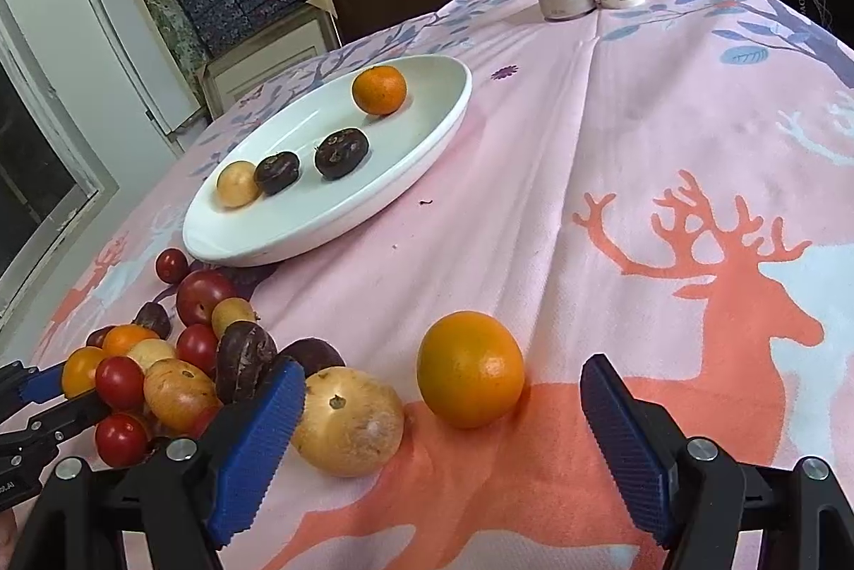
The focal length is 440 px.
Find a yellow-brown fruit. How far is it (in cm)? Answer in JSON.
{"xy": [346, 419], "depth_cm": 13.3}
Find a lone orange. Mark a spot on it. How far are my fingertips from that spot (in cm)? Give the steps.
Where the fingertips would meet: pixel (448, 367), depth ≈ 12.9 cm
Lone orange: pixel (470, 369), depth ≈ 13.1 cm
Forward = object depth - fingertip depth = 13.1 - 12.9 = 0.2 cm
Right of the fingertips ≈ 0.7 cm
Down from the fingertips ≈ 0.1 cm
Distance = √(forward² + right² + down²) = √(0.2² + 0.7² + 0.1²) = 0.7 cm
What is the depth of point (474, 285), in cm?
19.0
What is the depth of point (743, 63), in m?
0.221
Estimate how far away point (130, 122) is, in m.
1.222
